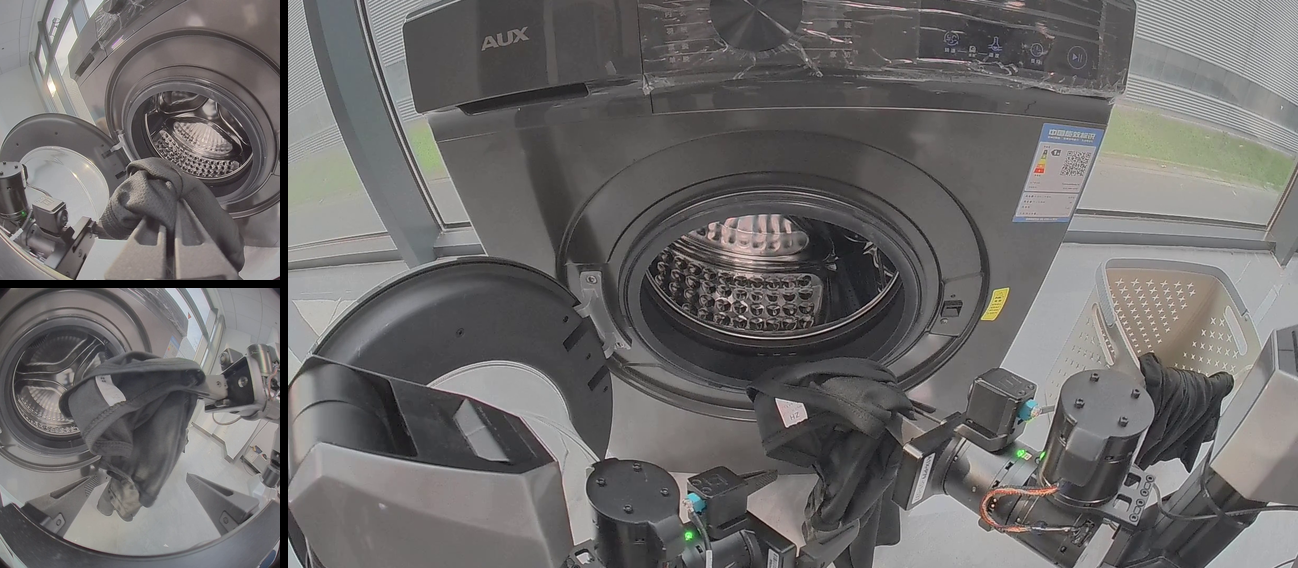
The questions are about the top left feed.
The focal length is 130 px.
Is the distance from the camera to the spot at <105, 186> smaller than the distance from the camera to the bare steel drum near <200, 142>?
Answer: yep
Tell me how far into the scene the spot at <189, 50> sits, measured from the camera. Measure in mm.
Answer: It's about 143 millimeters away.
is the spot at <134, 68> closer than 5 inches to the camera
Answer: nope
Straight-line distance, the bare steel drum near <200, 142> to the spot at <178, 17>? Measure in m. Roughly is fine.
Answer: Around 0.51 meters, point to point.
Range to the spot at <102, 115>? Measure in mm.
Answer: The depth is 380 millimeters.
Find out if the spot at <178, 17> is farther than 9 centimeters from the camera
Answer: yep
